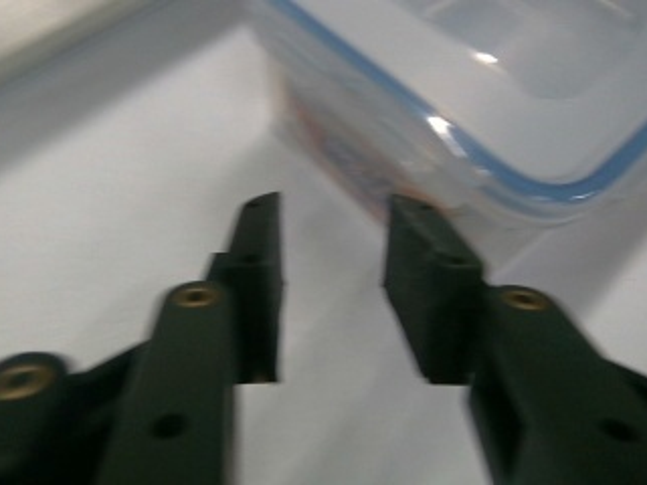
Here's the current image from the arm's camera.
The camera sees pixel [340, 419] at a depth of 13.4cm.
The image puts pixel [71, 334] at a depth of 14.1cm.
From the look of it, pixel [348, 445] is 13.0cm from the camera.
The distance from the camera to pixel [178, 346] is 6.5cm.
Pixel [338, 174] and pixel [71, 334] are 10.9cm apart.
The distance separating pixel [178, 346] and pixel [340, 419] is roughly 8.3cm.
